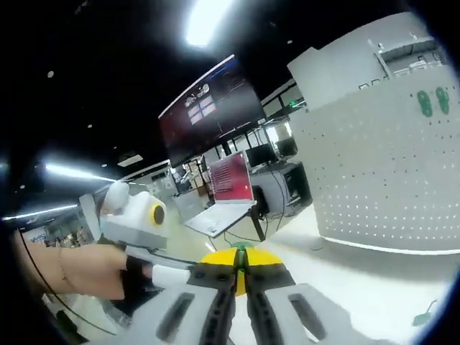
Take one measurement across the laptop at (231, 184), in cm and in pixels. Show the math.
Actual size ≈ 36.6 cm
Edges: (210, 236), (244, 156)
Apparent size = √((244 - 210)² + (236 - 156)²) = 87 px
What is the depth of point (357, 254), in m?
0.26
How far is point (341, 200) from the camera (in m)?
0.31
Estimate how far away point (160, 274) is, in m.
0.09
